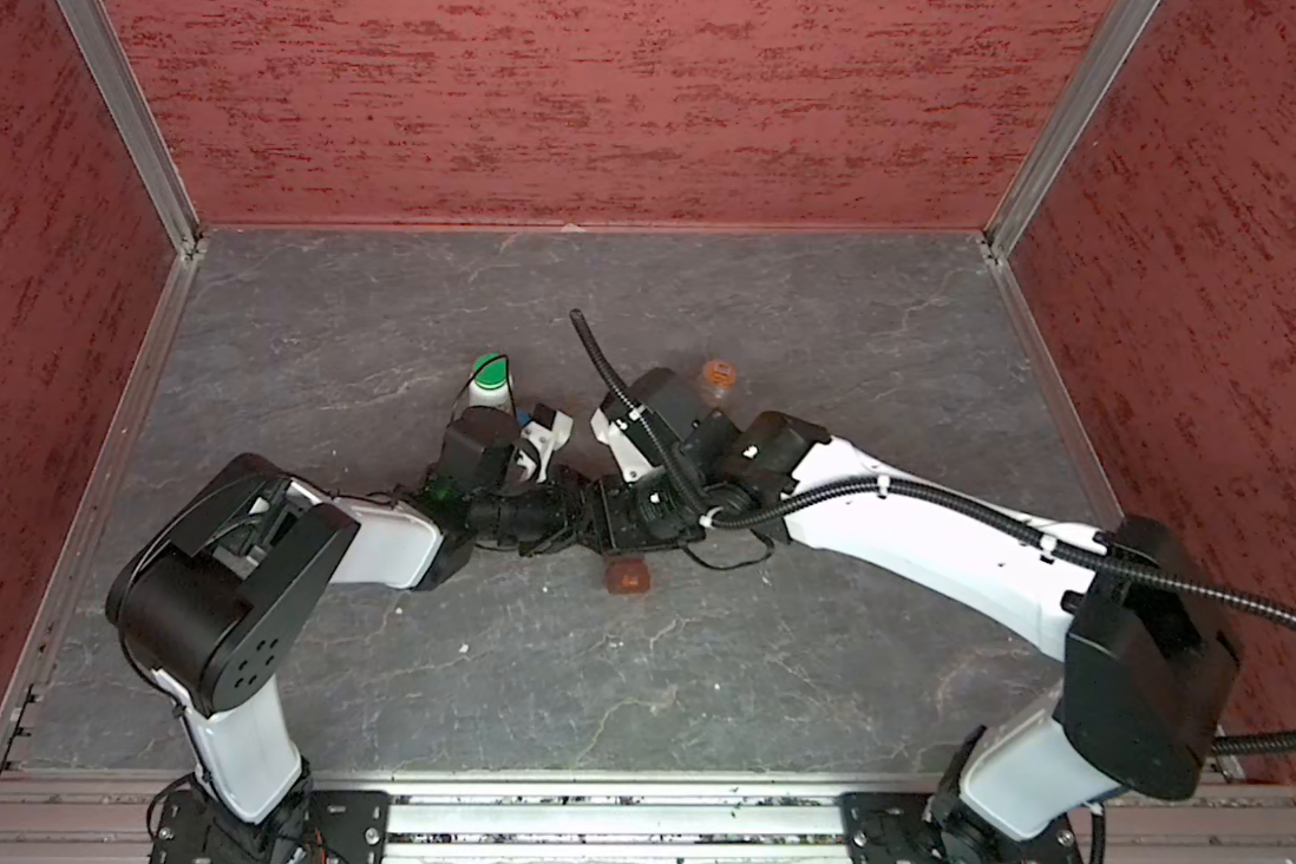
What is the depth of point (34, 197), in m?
0.925
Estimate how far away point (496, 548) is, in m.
0.823
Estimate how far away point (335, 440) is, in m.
1.024
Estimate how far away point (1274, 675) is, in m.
0.803
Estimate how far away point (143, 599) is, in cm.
49.3
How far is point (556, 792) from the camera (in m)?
0.797
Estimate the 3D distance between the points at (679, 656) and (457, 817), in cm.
25.7
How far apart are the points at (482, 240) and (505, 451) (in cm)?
53.0
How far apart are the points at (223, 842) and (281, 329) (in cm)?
60.4
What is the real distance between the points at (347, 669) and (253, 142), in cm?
69.0
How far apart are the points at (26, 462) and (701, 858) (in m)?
0.784
